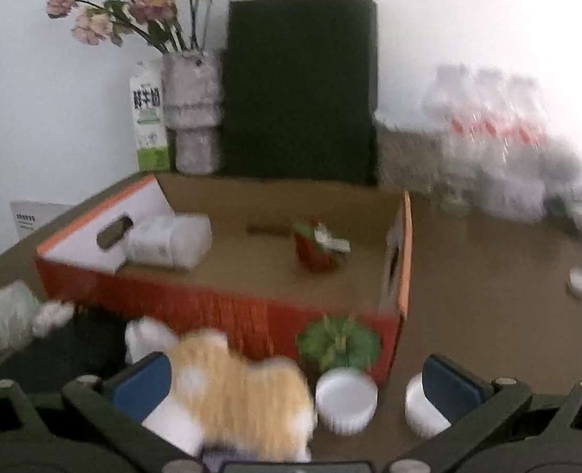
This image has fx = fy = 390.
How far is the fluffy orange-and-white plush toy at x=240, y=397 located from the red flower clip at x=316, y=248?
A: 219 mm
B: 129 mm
A
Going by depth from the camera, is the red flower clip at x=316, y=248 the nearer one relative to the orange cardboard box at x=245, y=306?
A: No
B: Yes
A
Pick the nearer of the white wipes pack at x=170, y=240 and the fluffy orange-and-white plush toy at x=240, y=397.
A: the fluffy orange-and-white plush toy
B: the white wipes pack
A
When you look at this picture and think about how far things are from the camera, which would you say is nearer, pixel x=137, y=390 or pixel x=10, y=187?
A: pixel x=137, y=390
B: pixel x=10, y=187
A
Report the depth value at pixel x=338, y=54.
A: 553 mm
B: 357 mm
A
